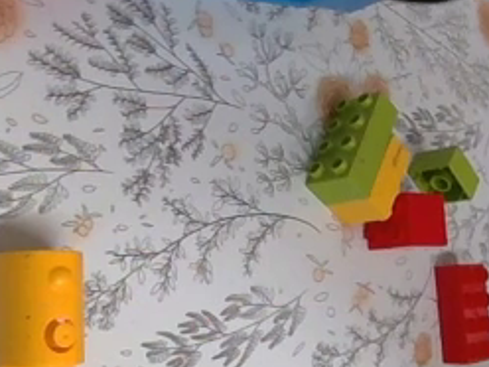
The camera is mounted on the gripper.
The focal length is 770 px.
Input: In pixel coordinates, is x of the red lego at (460,281) minus x of the lime green plastic brick at (348,162) negative or positive?
Output: Positive
Input: To give the red lego at (460,281) more sideways clearance from the lime green plastic brick at (348,162), which way should the red lego at (460,281) be slid in the image, left or right?
Output: Right
Input: Scanning the photo from top to bottom, do you reach the lime green lego at (444,172) before the red lego at (460,281)?
Output: Yes
Input: Would the horizontal pixel coordinate of the centre be larger than that of the lime green lego at (444,172)?
Output: No
